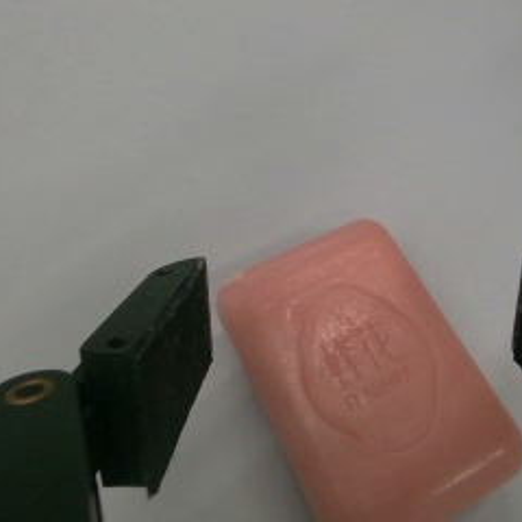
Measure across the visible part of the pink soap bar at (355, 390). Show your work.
Real span ≈ 5.1 cm
Endpoints: (275, 429), (460, 341)
Span in the image = √((460 − 275)² + (429 − 341)²) = 205 px
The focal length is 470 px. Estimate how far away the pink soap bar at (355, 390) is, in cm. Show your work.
Depth = focal length × real span ÷ span in the image = 470 × 5.1 ÷ 205 = 11.7 cm
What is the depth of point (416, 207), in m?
0.170
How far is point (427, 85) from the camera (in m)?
0.194
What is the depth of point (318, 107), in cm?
18.8
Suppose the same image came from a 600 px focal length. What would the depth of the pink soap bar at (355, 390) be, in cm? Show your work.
Depth = focal length × real span ÷ span in the image = 600 × 5.1 ÷ 205 = 14.9 cm
